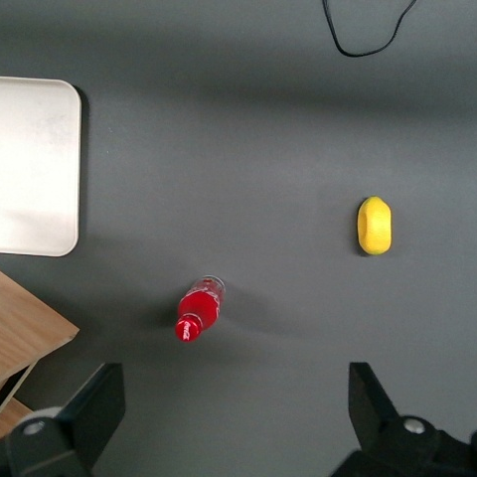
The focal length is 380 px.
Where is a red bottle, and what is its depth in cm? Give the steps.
Location: (199, 307)
Edge pixels: (184, 297), (215, 321)
Apparent size = √((215 - 184)² + (321 - 297)²) = 39 px
Actual size ≈ 5.0 cm
Distance = focal length × actual size / apparent size = 380 × 5.0 / 39 = 48.7 cm
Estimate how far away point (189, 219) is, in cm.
60.3
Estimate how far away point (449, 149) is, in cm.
59.1
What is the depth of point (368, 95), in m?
0.584
